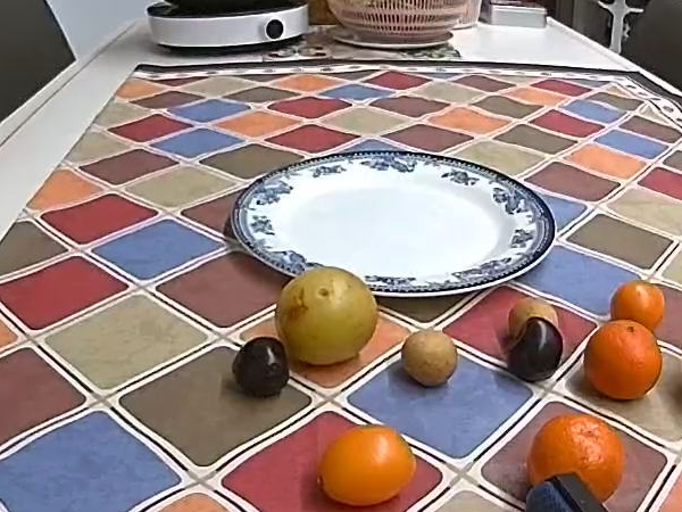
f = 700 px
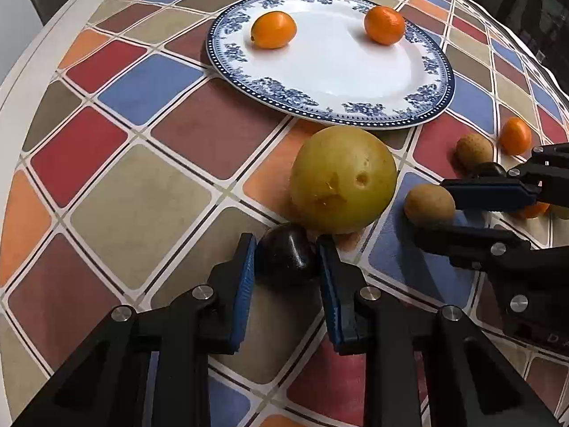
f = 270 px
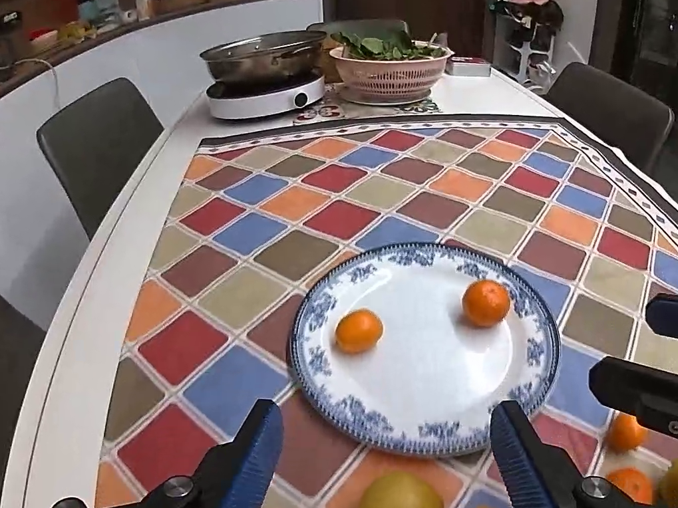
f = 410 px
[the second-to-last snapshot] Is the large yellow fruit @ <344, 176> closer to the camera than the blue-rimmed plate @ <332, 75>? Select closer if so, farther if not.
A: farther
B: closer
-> B
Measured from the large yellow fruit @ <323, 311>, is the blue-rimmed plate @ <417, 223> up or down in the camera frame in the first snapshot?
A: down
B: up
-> B
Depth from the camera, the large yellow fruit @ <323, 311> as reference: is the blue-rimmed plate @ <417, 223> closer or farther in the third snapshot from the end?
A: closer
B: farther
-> B
